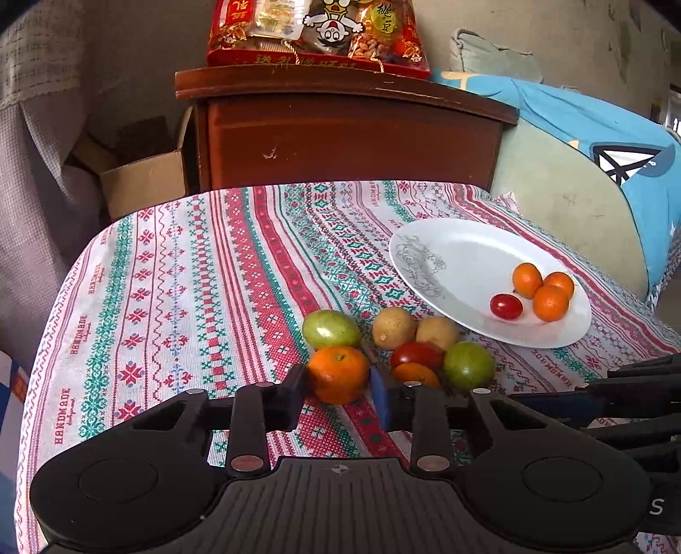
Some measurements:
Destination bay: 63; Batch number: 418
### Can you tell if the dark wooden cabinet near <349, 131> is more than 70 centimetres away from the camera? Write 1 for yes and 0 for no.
0

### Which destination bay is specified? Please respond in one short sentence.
The specified destination bay is 63.

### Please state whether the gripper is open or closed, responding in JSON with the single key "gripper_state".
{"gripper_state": "open"}

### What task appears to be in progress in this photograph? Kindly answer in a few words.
Sorting produce on a table.

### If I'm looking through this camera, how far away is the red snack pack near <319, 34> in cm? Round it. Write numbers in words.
Thirty-nine centimetres.

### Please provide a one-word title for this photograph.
Produce

